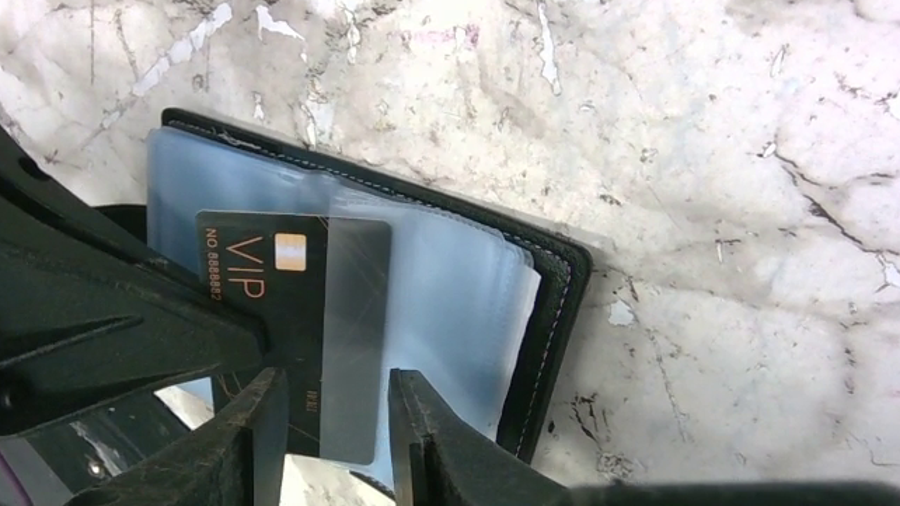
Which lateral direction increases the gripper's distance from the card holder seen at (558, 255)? Left.
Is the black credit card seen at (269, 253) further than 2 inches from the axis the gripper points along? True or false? False.
